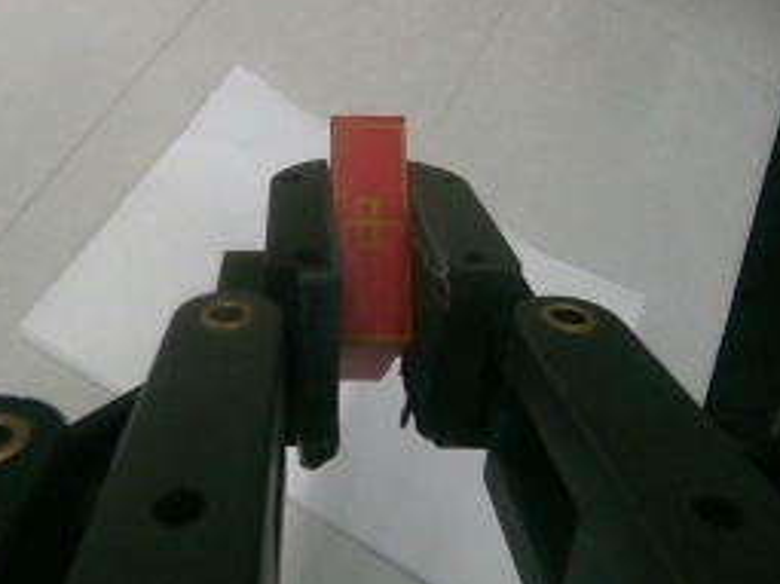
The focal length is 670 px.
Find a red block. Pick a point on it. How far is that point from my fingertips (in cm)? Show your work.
Where the fingertips would meet: at (344, 252), depth ≈ 10.8 cm
Red block: at (371, 184), depth ≈ 10.5 cm
Ahead = object depth - fingertip depth = 10.5 - 10.8 = -0.3 cm
Right of the fingertips ≈ 0.4 cm
Down from the fingertips ≈ -1.1 cm
Total distance = √(ahead² + right² + down²) = √((-0.3)² + 0.4² + (-1.1)²) = 1.2 cm
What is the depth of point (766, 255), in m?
0.234
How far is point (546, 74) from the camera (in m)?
0.235
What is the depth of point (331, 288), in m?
0.085
